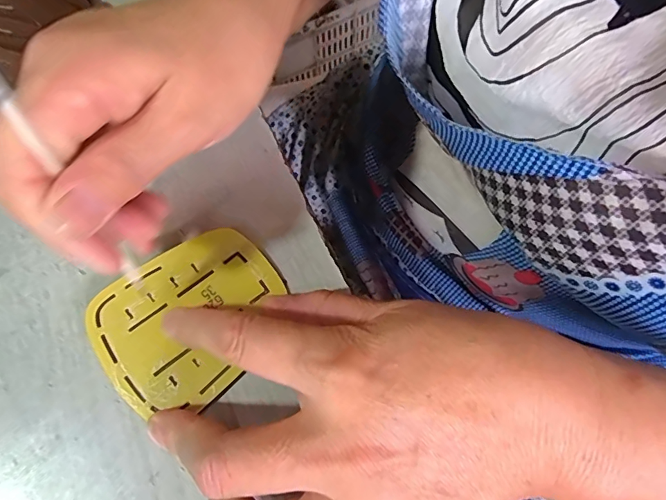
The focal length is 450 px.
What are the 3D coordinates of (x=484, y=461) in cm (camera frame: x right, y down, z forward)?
(5.1, 7.1, 15.1)

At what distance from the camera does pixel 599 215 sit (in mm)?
169

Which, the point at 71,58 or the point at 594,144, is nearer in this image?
the point at 71,58

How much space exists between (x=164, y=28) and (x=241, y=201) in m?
0.09

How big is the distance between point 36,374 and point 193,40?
15.9 cm

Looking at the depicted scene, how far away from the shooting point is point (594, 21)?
146 millimetres

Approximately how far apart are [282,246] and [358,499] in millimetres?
116

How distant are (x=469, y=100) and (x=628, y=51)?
2.76 inches

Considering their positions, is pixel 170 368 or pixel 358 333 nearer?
pixel 358 333

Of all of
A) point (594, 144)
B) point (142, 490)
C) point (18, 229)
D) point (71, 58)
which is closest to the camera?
point (71, 58)

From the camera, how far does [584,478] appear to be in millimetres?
152

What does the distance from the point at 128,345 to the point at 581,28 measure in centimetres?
21.3

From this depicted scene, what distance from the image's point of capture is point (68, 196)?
0.475ft

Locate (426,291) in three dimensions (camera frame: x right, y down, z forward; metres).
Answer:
(0.065, 0.029, 0.312)

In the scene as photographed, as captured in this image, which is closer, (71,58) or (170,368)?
(71,58)

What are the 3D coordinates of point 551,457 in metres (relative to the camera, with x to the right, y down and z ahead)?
(0.074, 0.070, 0.152)

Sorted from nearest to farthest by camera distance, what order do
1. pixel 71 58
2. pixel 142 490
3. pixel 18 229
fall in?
pixel 71 58 < pixel 142 490 < pixel 18 229

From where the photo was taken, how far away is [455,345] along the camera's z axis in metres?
0.15

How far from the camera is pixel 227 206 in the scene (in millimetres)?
229

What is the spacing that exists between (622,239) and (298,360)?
12.5cm

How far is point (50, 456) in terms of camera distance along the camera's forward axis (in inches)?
7.39

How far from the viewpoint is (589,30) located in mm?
145

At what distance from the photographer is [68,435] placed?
0.626ft
